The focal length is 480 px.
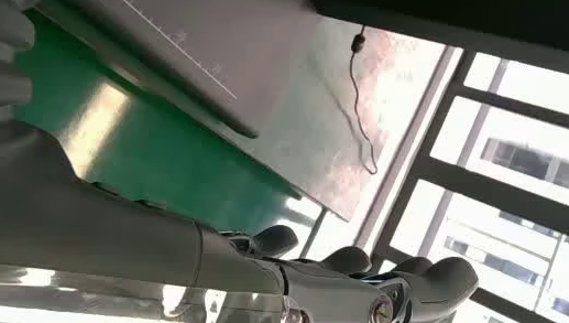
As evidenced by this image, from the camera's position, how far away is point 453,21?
14.24 inches

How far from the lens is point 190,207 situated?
0.514 meters

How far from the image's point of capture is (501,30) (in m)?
0.341

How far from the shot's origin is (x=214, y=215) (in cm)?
55.0
